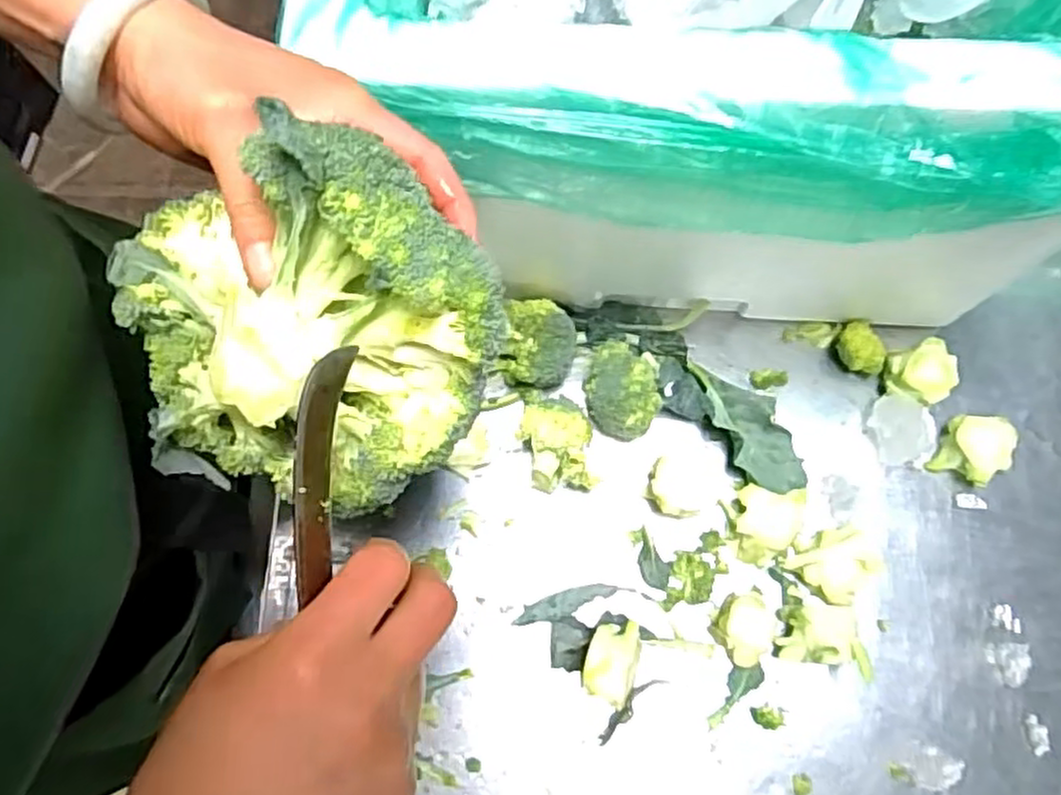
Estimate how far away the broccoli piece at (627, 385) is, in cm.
51.3
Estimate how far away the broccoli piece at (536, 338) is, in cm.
51.6
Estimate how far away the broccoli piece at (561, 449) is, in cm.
50.9
